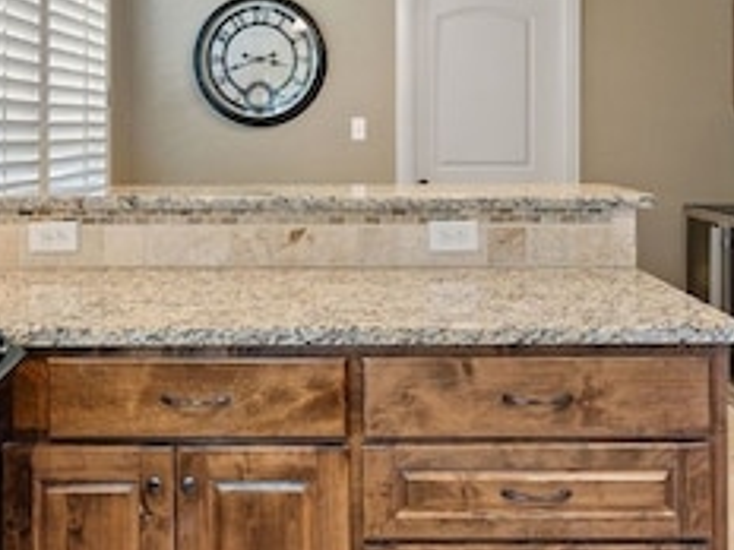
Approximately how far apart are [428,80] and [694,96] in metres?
1.38

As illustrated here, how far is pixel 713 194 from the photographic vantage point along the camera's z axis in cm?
504

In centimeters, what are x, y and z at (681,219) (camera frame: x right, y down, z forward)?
(162, -31, 505)

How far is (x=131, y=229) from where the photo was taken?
7.43ft

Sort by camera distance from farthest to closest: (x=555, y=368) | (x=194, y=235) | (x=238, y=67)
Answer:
(x=238, y=67), (x=194, y=235), (x=555, y=368)

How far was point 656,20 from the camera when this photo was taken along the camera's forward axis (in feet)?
16.2

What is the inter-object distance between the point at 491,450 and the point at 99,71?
321cm

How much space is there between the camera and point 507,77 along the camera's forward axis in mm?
4966

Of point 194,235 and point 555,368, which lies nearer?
point 555,368

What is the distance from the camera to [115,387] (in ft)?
5.53

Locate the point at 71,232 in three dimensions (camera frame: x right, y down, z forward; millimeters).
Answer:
(-702, -107, 2264)

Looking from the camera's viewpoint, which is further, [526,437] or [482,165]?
[482,165]

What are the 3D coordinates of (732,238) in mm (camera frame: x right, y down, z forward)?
(1627, -181, 4379)

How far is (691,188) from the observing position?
5043 millimetres

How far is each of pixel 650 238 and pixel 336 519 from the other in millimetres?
3702

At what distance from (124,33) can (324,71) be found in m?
1.03

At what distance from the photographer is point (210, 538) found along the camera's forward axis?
1.72 meters

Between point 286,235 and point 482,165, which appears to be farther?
point 482,165

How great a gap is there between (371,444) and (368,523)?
136mm

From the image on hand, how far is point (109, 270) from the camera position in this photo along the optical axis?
7.41ft

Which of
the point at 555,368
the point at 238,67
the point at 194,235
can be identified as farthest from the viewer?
the point at 238,67

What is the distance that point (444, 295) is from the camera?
6.47ft

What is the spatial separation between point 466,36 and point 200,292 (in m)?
3.32
